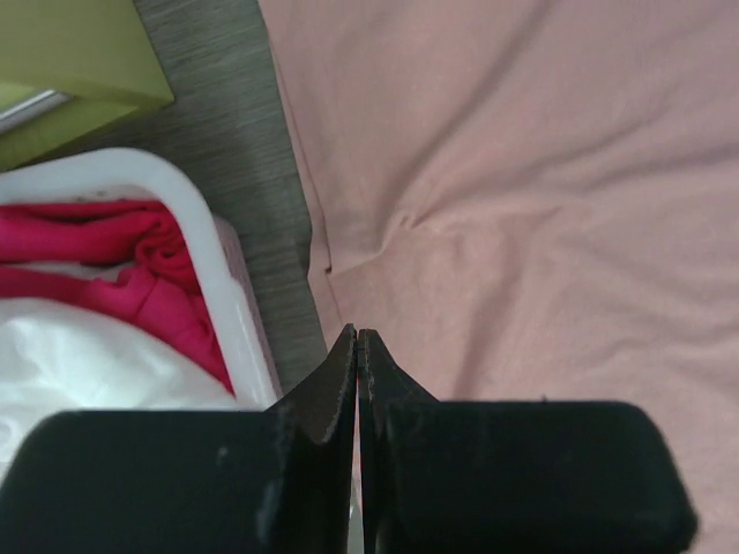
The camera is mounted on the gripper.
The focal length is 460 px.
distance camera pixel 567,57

0.240m

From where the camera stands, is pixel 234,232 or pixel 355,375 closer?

pixel 355,375

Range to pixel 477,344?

0.284m

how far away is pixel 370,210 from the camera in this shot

0.273m

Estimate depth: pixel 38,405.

0.191m

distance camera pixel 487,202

0.263m

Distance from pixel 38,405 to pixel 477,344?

0.228m

